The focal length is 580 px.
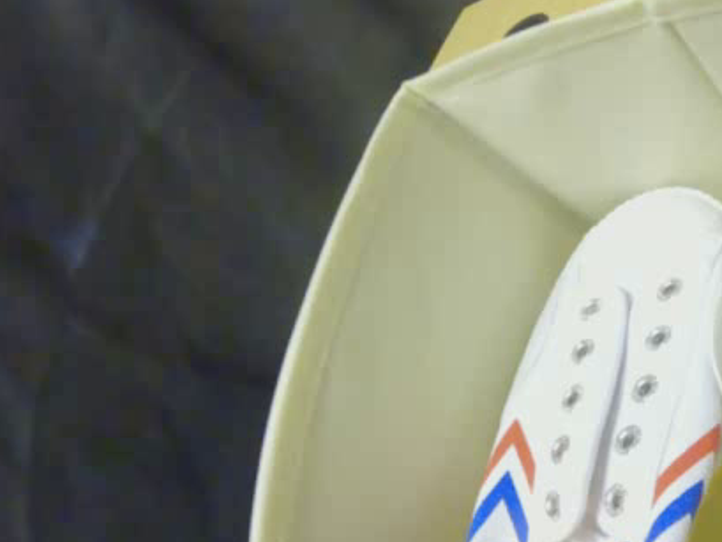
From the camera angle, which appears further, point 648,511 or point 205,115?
point 205,115

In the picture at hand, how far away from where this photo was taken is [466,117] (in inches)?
7.95

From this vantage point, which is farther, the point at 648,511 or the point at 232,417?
the point at 232,417

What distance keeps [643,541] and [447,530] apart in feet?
0.31

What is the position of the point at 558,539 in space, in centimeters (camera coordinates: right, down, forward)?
(4.3, 7.6, 12.3)

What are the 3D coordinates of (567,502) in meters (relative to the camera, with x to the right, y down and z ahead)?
(0.047, 0.066, 0.126)

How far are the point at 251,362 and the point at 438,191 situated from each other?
1.979 feet

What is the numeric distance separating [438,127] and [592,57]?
65 millimetres

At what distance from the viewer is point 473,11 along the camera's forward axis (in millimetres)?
684

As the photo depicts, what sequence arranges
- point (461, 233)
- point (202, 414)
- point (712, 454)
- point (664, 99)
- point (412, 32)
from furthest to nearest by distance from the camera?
point (412, 32) → point (202, 414) → point (461, 233) → point (664, 99) → point (712, 454)

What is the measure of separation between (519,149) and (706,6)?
101 millimetres

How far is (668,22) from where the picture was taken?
0.13m

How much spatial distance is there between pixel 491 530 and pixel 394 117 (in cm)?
15.3

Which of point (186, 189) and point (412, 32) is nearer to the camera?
point (186, 189)

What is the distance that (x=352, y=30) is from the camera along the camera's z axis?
0.79m

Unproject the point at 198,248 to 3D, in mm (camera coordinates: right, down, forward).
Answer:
(-216, -37, 732)

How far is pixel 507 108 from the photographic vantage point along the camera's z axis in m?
0.19

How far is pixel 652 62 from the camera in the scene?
142 mm

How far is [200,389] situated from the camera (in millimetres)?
717

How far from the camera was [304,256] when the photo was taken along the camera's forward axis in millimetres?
804

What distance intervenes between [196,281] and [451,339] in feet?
1.92

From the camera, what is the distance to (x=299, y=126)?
0.79m

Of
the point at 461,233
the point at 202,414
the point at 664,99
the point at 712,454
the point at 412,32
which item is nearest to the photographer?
the point at 712,454
